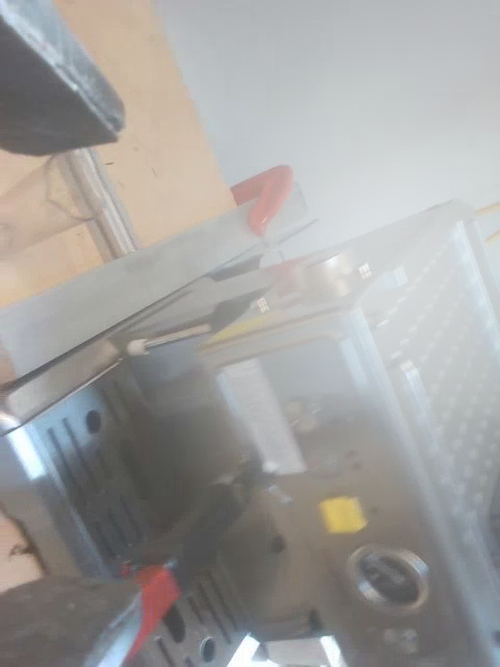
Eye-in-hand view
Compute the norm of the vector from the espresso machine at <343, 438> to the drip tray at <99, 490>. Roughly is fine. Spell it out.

twenty-three centimetres

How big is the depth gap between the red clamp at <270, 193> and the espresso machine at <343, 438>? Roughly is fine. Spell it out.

forty-five centimetres

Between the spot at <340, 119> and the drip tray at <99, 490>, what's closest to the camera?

the drip tray at <99, 490>

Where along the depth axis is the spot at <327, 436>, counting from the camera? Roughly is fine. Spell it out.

thirty-three centimetres

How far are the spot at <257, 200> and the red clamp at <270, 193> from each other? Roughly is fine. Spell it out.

two centimetres

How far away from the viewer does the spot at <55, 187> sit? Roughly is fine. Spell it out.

forty-five centimetres

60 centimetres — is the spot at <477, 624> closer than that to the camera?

yes

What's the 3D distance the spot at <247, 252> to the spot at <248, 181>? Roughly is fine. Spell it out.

fourteen centimetres

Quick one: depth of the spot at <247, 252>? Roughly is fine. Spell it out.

seventy-five centimetres

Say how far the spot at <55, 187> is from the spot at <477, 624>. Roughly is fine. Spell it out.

thirty-eight centimetres

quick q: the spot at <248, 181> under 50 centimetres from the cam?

no

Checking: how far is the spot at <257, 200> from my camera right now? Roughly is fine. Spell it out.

seventy-nine centimetres

